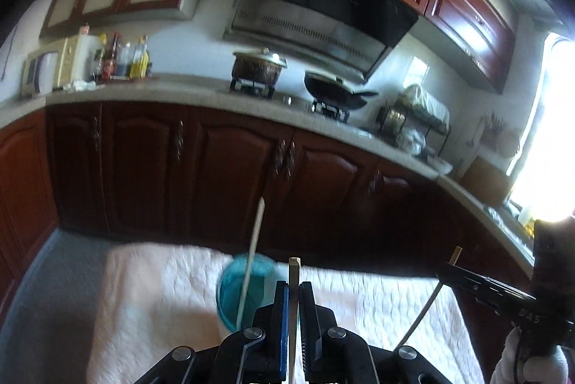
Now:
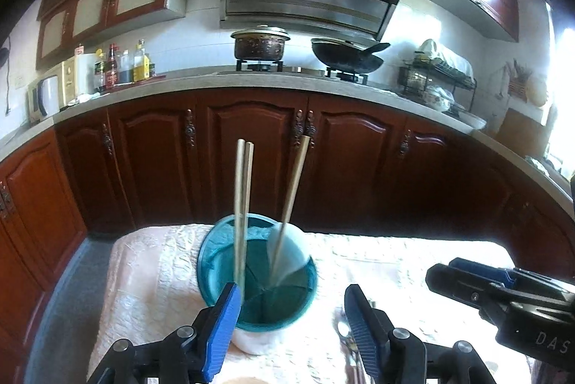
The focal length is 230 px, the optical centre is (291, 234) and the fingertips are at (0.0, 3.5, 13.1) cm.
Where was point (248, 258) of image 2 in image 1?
[250, 287]
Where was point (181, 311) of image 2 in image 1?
[183, 325]
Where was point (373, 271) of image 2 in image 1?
[336, 300]
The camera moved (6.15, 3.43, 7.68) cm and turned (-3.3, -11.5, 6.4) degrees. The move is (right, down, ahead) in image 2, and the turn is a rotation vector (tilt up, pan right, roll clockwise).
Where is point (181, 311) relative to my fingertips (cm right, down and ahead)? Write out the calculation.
Match in image 1: (183, 325)
Lens distortion: noticeable, but triangulation still works here
With the camera's turn undone = (183, 325) rotated by (3.3, 11.5, -6.4) degrees = (246, 313)
Shift in x = 246 − 181 = 65 px
Pixels from centre = 246 − 291 = -45 px
Depth = (focal length × move right − pixels from centre × move ahead) ÷ shift = (230 × 6.15 − (-45) × 7.68) ÷ 65 = (1414.5 − (-345.6)) ÷ 65 = 1760.1 ÷ 65 = 27.1 cm
Right of the camera ≈ -14.7 cm
Down from the camera ≈ 10.3 cm
From the fingertips = (right, down, depth) − fingertips = (-14.7, 10.3, 27.1) − (0.0, 3.5, 13.1) = (-14.7, 6.8, 14.0) cm
Is that point where the fingertips would close? no
